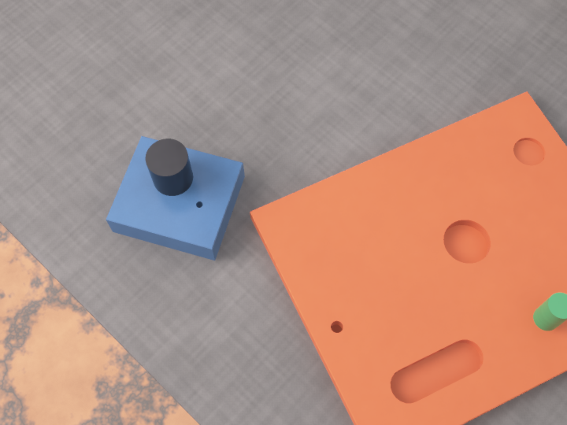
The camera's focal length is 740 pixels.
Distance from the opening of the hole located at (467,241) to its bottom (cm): 0.8
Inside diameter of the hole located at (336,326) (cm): 0.7
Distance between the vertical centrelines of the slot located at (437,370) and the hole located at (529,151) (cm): 15.9
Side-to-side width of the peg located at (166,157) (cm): 2.5
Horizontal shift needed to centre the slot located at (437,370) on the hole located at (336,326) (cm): 6.2
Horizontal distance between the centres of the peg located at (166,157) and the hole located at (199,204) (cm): 2.5
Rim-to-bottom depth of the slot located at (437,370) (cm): 0.7
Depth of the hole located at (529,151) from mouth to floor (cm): 0.3
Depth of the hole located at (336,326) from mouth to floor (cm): 0.9
